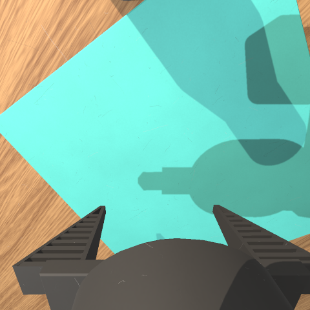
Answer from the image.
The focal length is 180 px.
- What's the depth to the box located at 186,124, in m? A rough figure will do. Return JSON.
- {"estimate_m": 0.13}
- Would pixel 205,141 be more than 0.09 m from the camera in this shot? Return JSON.
- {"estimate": true}
- Could you estimate how far pixel 40,95 is from the camera, in m? A rough figure will do. Return JSON.
- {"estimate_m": 0.11}
- What depth does the camera see pixel 37,140 at, in m? A rough figure will do. Return JSON.
- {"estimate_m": 0.12}
